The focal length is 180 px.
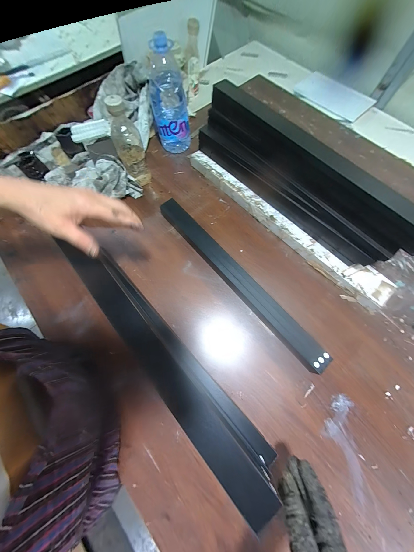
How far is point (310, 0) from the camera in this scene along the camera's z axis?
2.206 ft

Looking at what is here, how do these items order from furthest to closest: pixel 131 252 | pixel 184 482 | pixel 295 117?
1. pixel 295 117
2. pixel 131 252
3. pixel 184 482

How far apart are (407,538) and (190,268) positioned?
2.133 feet

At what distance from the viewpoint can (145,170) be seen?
0.544 meters

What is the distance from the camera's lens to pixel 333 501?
337mm

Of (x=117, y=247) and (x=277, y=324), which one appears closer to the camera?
(x=277, y=324)

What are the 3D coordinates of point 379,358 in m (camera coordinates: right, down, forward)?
(0.398, 0.190, 0.418)

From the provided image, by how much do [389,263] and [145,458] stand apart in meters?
0.741

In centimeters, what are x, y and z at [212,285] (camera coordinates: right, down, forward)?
(1.6, 2.5, 47.8)

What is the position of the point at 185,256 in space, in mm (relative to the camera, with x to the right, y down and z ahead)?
(-59, -53, 505)

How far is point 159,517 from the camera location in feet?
1.084

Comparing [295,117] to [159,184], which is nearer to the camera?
[159,184]

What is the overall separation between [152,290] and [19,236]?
1.423ft

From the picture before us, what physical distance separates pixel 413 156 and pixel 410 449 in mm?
866

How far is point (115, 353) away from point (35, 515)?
0.289 meters

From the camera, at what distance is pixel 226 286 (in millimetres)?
477

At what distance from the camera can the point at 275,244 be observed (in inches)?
20.52

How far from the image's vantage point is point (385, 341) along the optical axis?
0.428 meters

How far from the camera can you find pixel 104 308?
453mm

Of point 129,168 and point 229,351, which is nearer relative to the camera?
point 229,351

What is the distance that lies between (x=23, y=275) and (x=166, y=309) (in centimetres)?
39.2

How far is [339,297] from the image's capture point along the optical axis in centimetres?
46.7

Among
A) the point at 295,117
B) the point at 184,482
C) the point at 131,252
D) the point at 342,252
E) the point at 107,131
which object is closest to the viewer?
the point at 184,482
